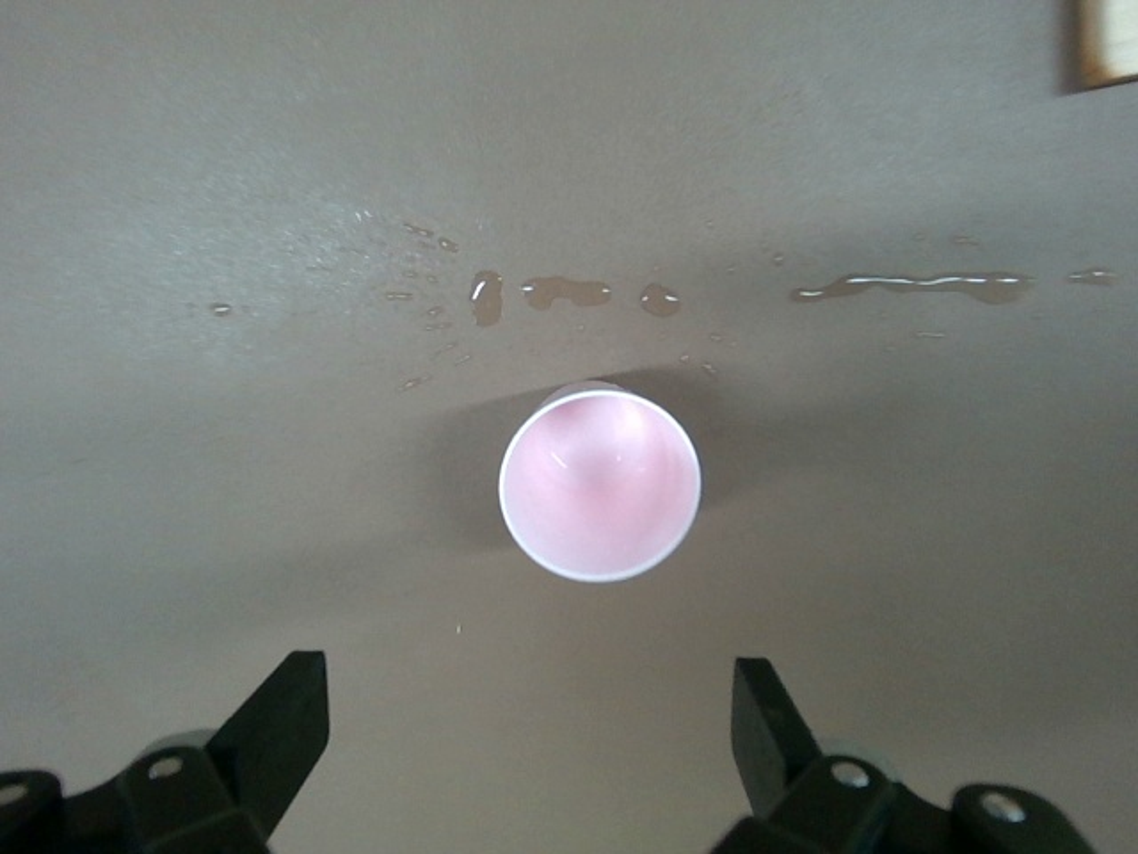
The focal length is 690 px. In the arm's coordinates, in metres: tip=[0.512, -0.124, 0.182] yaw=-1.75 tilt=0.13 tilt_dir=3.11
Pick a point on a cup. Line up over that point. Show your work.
Cup: at (598, 481)
Where the gripper would land: (543, 524)
Gap right in the image ≈ 0.026 m
Gap up in the image ≈ -0.002 m
Image right, in the arm's axes = (cos(yaw), sin(yaw)) = (cos(-1.75), sin(-1.75)) = (-0.178, -0.984)
Image up, in the arm's axes = (-sin(yaw), cos(yaw)) = (0.984, -0.178)
Move = gap right × image right + gap up × image up = 0.026 × (-0.178, -0.984) + (-0.002) × (0.984, -0.178) = (-0.007, -0.025) m
Target = tip + move = (0.512, -0.124) + (-0.007, -0.025) = (0.505, -0.149) m
Length of the move = √((-0.007)² + (-0.025)²) = 0.026 m
Lined up to begin with (within 0.02 m)? 0.026 ≥ 0.02, so no
